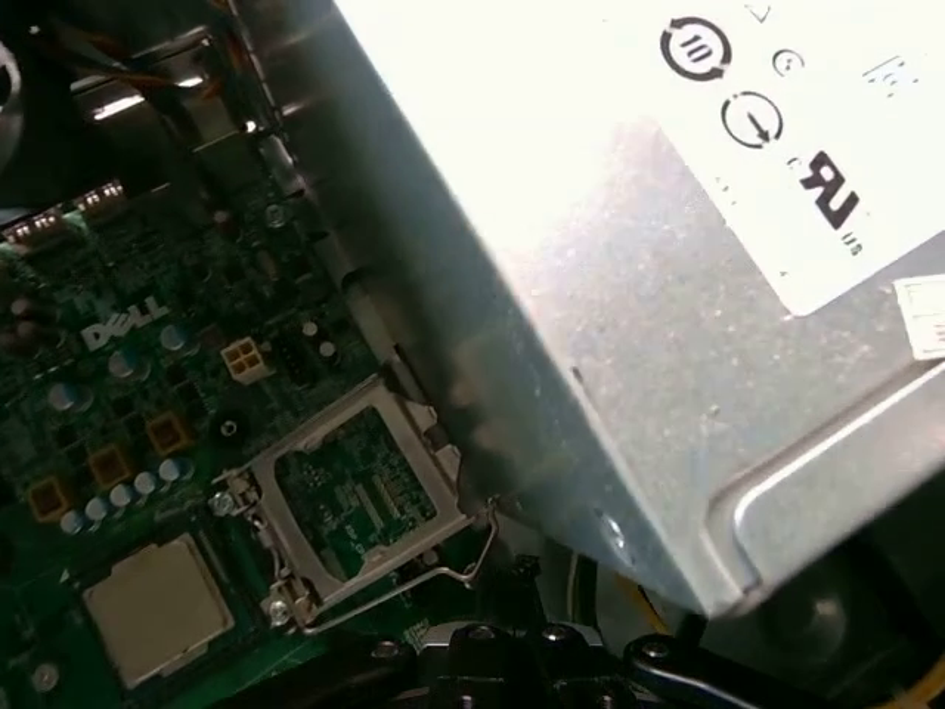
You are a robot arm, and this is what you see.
Suppose I rotate this shot 90° clockwise to make it portrait. Will the socket sit higher or lower in the frame than the cpu? -> lower
Is the list [the cpu, the socket] already sorted by image x from largest to smallest, with x growing rightward? -> no
Would shoving the grey power-supply box at (694,296) rightward bring it closer to the middle of the picture? -> no
